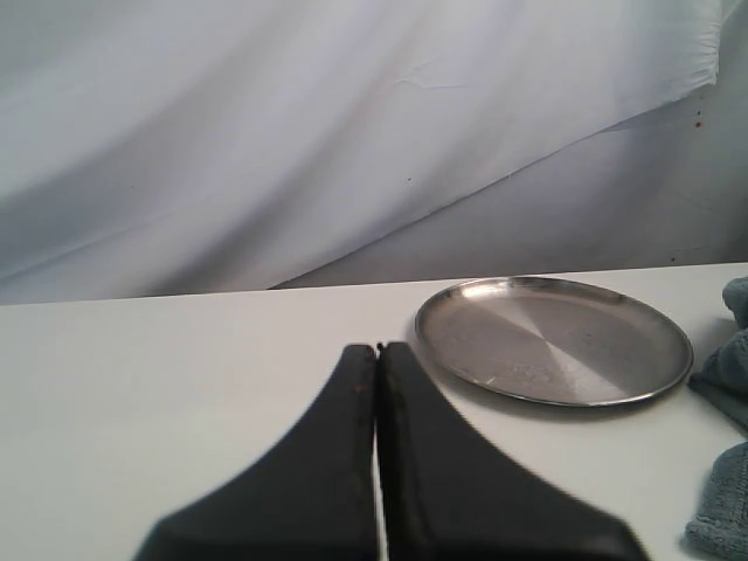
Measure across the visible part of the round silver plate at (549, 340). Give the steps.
Physical size ~ 19.6 cm
Opposite edges: (414, 318), (690, 364)
Size in pixels = sqrt((690 - 414)**2 + (364 - 318)**2) = 280 px
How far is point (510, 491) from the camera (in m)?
0.065
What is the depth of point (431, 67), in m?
0.659
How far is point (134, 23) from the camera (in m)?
0.585
